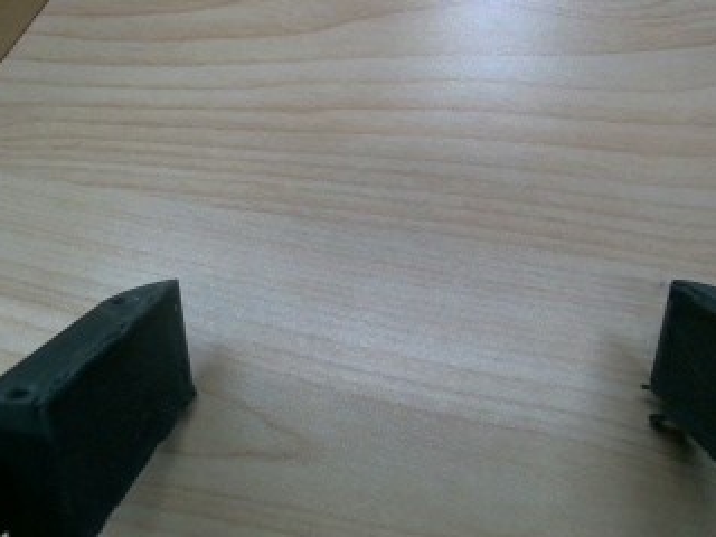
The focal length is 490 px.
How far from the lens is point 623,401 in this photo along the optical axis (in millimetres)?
96

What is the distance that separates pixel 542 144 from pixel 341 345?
2.97 inches

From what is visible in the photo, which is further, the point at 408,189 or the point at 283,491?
the point at 408,189

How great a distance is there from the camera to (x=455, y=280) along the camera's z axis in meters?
0.11

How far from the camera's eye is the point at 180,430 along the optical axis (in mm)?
96

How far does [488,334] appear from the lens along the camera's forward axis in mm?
104

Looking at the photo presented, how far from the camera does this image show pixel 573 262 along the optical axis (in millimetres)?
110

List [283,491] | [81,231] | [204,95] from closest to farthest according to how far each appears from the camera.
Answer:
[283,491], [81,231], [204,95]

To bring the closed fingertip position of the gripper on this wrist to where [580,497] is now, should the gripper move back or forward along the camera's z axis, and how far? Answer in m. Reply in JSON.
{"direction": "back", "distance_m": 0.023}

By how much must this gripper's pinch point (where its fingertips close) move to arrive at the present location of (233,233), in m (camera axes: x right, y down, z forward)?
(-0.043, -0.017, 0.004)

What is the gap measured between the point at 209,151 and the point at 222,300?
0.146 feet

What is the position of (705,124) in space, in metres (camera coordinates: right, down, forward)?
(0.095, -0.039, 0.128)

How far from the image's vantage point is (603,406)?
9.6 centimetres

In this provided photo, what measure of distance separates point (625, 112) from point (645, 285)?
5.3 cm

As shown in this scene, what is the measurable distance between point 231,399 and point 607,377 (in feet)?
0.25

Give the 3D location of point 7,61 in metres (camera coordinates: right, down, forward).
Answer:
(-0.103, -0.061, 0.146)

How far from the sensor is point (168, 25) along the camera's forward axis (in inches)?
5.94

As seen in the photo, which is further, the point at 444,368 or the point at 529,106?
the point at 529,106

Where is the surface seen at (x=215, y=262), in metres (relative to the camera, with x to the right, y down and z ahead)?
(-0.032, -0.001, 0.112)

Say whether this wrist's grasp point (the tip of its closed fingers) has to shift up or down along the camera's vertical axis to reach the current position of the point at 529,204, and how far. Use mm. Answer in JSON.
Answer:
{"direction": "up", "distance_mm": 24}

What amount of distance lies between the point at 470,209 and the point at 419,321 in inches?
1.27

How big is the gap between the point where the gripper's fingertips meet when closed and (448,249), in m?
0.01

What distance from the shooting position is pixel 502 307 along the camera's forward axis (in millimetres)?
106

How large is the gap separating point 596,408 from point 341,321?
0.06 m

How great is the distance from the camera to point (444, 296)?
0.11m

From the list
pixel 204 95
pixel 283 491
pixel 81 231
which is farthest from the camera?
pixel 204 95
